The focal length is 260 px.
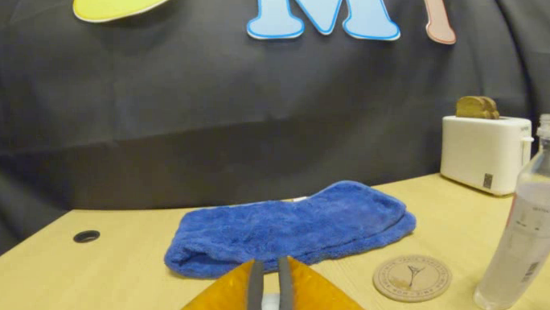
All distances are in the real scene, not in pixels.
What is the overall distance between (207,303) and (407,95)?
0.64 meters

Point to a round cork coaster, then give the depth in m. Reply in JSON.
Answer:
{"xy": [412, 277], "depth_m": 0.227}

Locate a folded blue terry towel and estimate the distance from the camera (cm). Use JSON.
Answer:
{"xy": [290, 226], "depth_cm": 35.2}

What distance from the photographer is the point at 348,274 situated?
0.882 feet

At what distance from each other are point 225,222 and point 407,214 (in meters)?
0.28

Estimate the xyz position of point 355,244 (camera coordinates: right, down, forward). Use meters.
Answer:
(0.107, 0.134, 0.309)

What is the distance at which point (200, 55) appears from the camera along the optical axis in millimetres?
471

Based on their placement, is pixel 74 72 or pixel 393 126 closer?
pixel 74 72

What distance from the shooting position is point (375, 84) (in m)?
0.54

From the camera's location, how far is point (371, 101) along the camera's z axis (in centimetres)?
55.0

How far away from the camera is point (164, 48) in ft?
1.49

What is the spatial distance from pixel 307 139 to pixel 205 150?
0.707ft

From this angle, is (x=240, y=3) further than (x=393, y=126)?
No

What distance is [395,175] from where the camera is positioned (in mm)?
602

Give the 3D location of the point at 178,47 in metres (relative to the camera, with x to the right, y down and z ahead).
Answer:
(-0.198, -0.250, 0.458)

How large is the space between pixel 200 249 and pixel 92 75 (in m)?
0.47

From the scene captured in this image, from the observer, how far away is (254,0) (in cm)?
46.3

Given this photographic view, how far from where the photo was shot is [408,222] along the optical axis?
1.073ft

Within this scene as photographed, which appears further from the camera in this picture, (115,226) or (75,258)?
(115,226)
